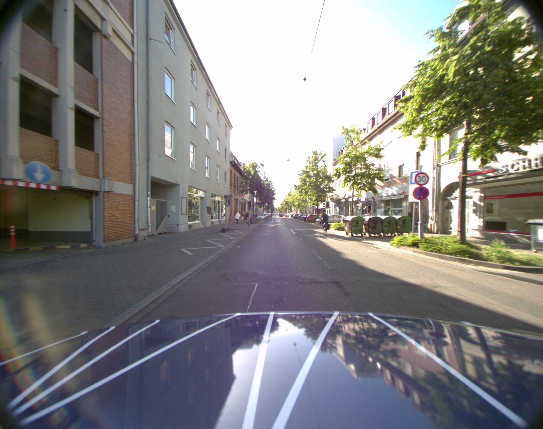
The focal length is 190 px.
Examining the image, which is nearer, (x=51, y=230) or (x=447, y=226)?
(x=51, y=230)

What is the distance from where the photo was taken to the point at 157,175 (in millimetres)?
10113

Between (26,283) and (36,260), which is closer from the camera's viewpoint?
(26,283)

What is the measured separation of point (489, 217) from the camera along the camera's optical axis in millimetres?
11481

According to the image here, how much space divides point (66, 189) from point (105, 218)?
1743 millimetres

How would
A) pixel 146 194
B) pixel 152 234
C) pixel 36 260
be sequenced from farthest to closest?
pixel 152 234
pixel 146 194
pixel 36 260

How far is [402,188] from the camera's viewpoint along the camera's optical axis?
1877 centimetres

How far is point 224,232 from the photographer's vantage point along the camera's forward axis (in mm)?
14778

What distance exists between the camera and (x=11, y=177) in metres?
4.47

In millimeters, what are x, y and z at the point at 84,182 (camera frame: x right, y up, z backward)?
(-6398, 1144, -6497)

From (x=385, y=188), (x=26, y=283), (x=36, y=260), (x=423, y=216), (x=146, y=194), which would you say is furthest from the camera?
(x=385, y=188)

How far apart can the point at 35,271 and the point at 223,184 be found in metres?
18.8

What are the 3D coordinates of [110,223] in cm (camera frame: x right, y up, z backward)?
(-633, -26, -744)

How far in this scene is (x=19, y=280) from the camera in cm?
438

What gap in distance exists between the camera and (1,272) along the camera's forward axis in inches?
186

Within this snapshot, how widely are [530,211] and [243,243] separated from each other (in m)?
16.9

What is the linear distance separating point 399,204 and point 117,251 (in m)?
23.0

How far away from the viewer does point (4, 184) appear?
443 centimetres

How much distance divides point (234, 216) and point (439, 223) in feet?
80.3

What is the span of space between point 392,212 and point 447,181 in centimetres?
680

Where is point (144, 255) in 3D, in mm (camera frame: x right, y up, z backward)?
(-4758, -1440, -7084)

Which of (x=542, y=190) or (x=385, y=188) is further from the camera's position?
(x=385, y=188)

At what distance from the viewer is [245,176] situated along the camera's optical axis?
30.0 metres
